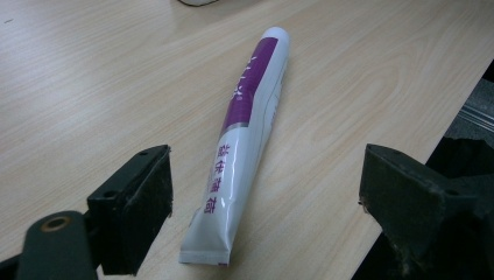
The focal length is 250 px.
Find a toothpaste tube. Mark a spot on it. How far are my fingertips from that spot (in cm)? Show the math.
Where the fingertips would meet: pixel (269, 154), depth: about 11.2 cm
Toothpaste tube: pixel (247, 125), depth: about 14.8 cm
Ahead = object depth - fingertip depth = 14.8 - 11.2 = 3.6 cm
Right of the fingertips: about -1.0 cm
Down from the fingertips: about -1.5 cm
Straight-line distance = sqrt(ahead^2 + right^2 + down^2) = sqrt(3.6^2 + (-1.0)^2 + (-1.5)^2) = 4.0 cm
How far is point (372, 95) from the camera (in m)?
0.21
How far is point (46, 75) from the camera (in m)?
0.21
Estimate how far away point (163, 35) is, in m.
0.26
